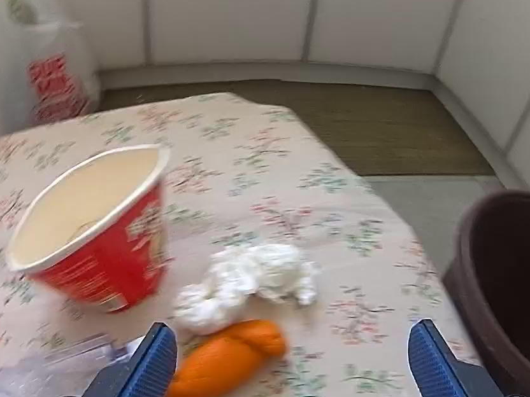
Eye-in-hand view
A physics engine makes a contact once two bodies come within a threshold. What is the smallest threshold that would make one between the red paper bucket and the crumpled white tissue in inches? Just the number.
1.1
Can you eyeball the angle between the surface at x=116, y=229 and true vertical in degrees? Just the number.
9
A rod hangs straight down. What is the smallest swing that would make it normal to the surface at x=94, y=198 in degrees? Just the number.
28
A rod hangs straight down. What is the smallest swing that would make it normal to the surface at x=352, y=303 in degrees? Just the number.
0
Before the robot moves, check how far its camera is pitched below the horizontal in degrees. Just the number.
45
